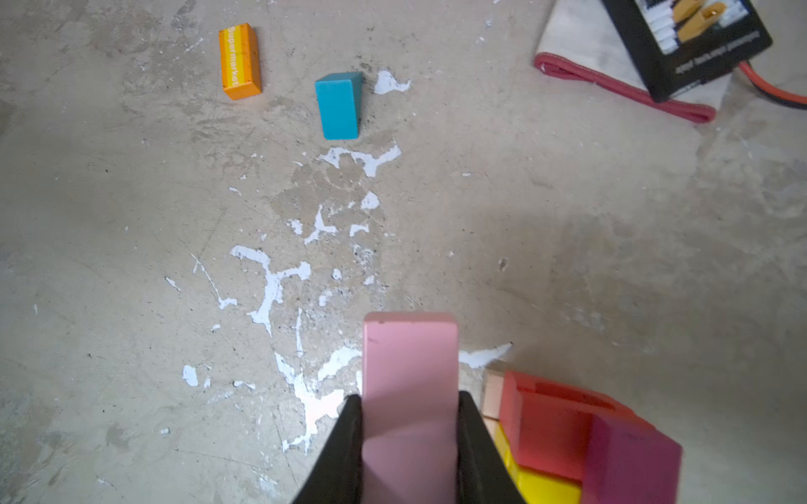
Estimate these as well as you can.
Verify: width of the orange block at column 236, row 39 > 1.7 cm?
Yes.
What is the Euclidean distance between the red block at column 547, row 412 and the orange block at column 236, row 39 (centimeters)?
The distance is about 34.5 cm.
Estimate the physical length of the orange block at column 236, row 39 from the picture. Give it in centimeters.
Maybe 6.0 cm.
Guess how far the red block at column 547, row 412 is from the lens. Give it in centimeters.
Close to 13.8 cm.
